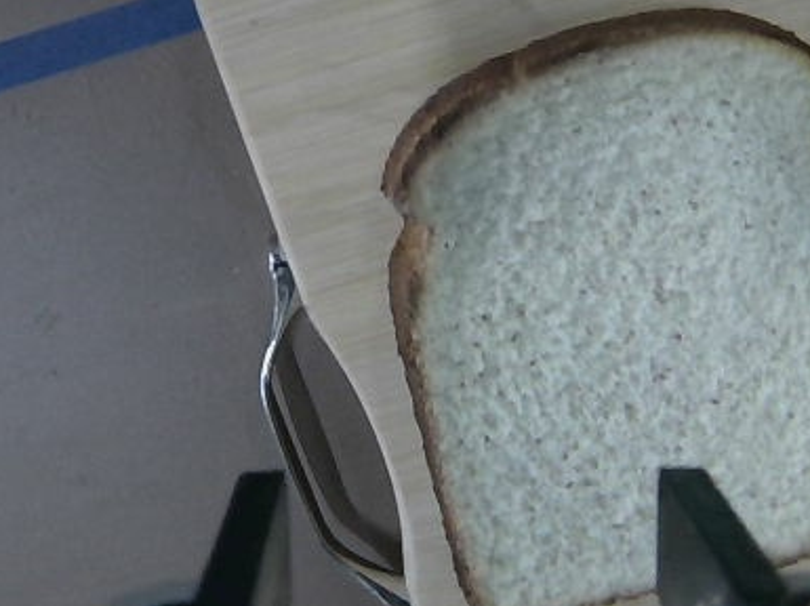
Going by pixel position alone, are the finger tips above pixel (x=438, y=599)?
Yes
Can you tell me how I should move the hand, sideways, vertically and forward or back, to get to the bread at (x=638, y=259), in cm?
Right 3.8 cm, up 3.3 cm and forward 4.7 cm
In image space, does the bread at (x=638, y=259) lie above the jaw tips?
Yes
